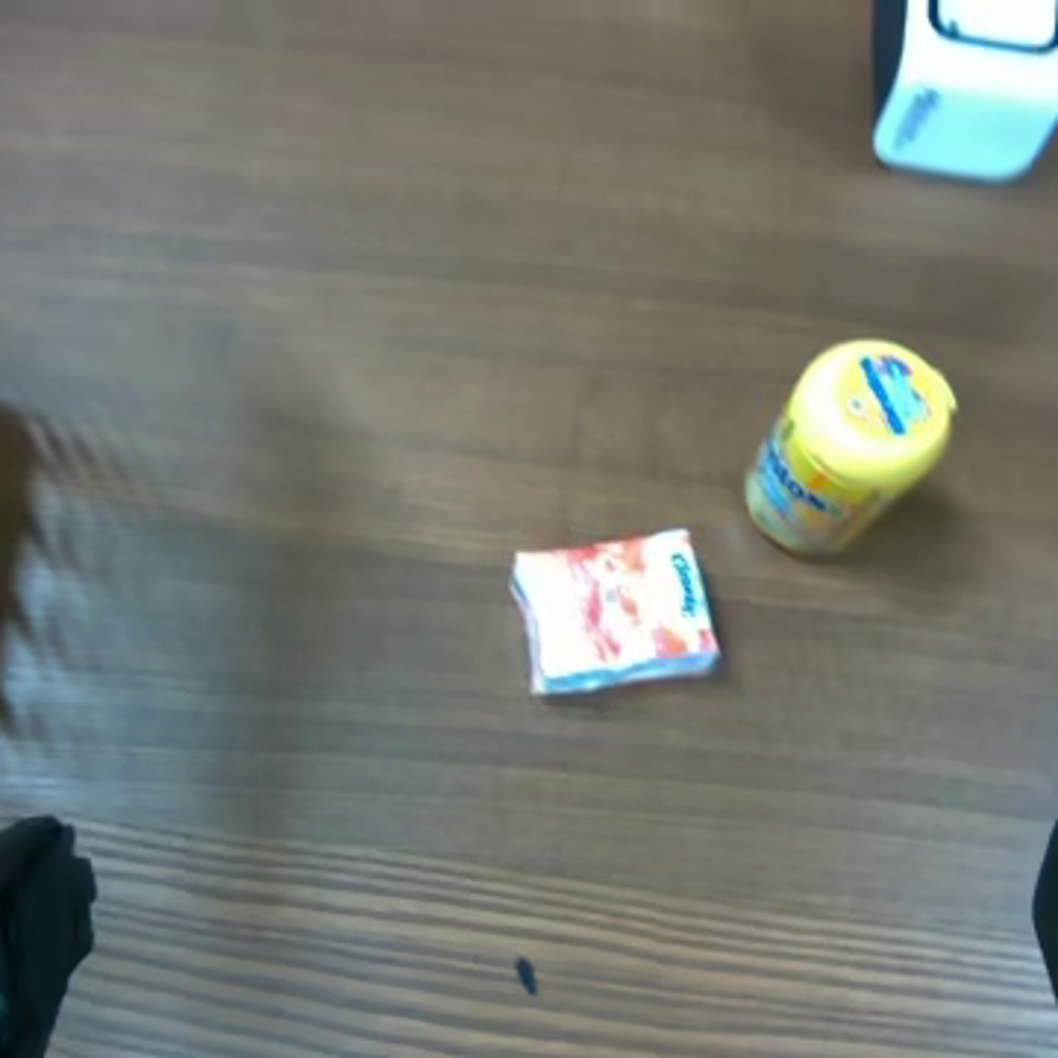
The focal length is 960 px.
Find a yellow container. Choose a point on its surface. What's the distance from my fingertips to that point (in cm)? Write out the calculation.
Where the fingertips would meet: pixel (553, 868), depth ≈ 9.5 cm
Yellow container: pixel (859, 436), depth ≈ 33.9 cm
Ahead = object depth - fingertip depth = 33.9 - 9.5 = 24.4 cm
Right of the fingertips ≈ 10.7 cm
Down from the fingertips ≈ -6.7 cm
Straight-line distance = sqrt(ahead^2 + right^2 + down^2) = sqrt(24.4^2 + 10.7^2 + (-6.7)^2) = 27.5 cm
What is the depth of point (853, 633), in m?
0.407
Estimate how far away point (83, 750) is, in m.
0.356
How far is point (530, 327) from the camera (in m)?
0.450
